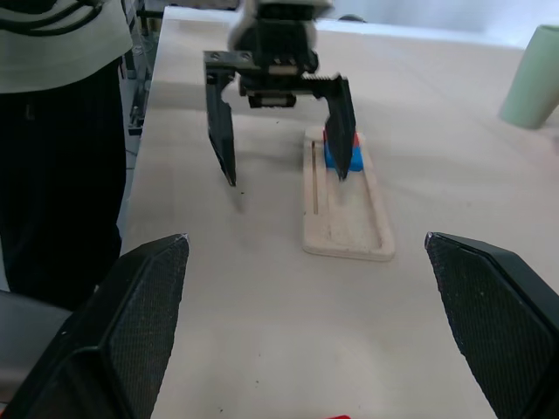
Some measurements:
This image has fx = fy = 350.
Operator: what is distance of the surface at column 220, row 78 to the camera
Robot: Approximately 22.8cm
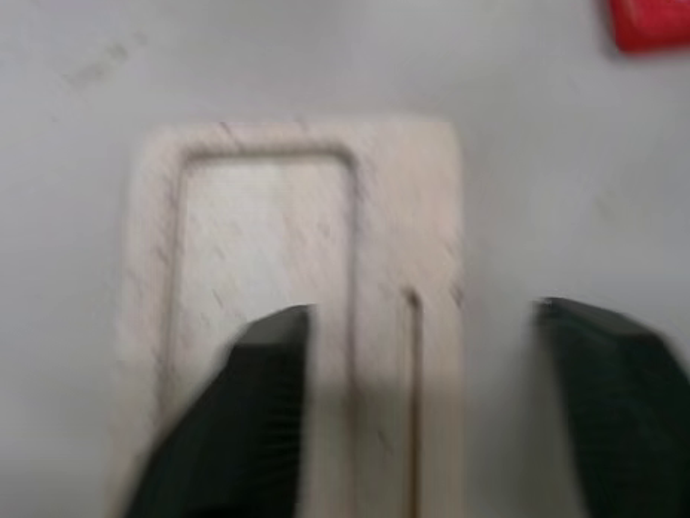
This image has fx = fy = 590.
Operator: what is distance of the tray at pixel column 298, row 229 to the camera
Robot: Approximately 10.5cm
